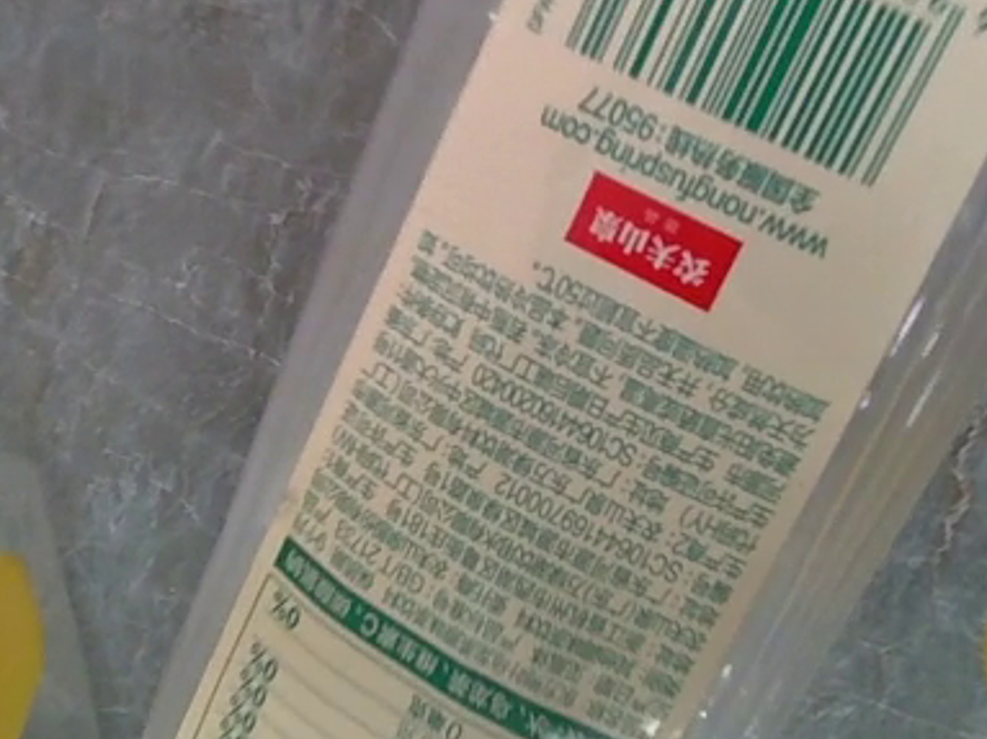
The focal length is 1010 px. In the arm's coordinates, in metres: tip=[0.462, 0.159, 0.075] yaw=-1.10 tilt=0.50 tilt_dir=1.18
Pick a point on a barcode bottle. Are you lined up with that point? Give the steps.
Barcode bottle: at (704, 284)
Where the gripper would land: (514, 602)
Error right in the image ~ 0.019 m
Error up in the image ~ 0.032 m
Image right, in the arm's axes = (cos(yaw), sin(yaw)) = (cos(-1.10), sin(-1.10)) = (0.454, -0.891)
Image up, in the arm's axes = (-sin(yaw), cos(yaw)) = (0.891, 0.454)
Move = error right * image right + error up * image up = 0.019 * (0.454, -0.891) + 0.032 * (0.891, 0.454) = (0.037, -0.002) m
Target = tip + move = (0.462, 0.159) + (0.037, -0.002) = (0.499, 0.157) m
Distance to move = sqrt(0.037**2 + (-0.002)**2) = 0.037 m
Lined up (within 0.02 m)? 0.037 >= 0.02, so no
